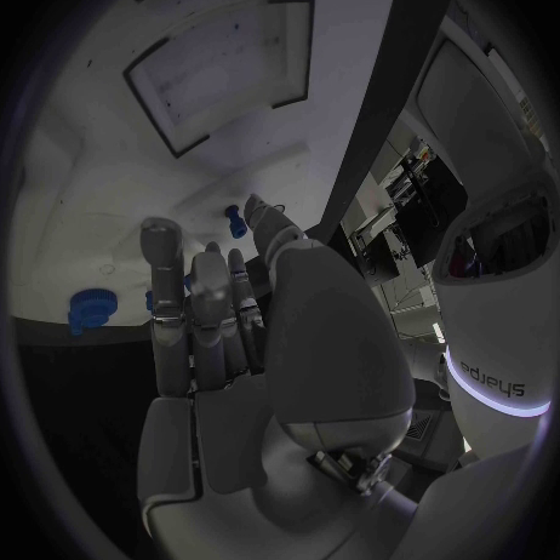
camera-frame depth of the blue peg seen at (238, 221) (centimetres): 12
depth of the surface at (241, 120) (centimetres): 8
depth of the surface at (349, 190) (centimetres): 22
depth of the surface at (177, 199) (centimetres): 10
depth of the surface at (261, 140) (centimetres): 9
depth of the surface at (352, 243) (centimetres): 134
